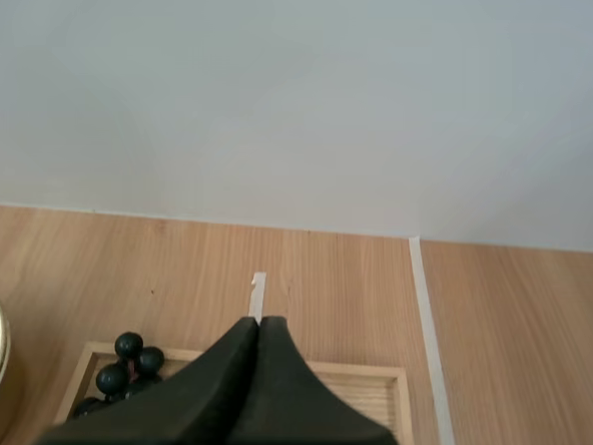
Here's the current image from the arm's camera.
Give the depth of point (251, 221) relative to the camera. (in mm)
About 423 mm.

Farther one, point (137, 70) or point (540, 1)?
Point (137, 70).

Is point (211, 175) or point (72, 89) the nearer one?
Point (72, 89).

Where along the depth axis is point (91, 368), counting from the camera in mm?
About 308 mm.

What's the distance from my viewpoint to point (366, 88) in mm?
About 289 mm.

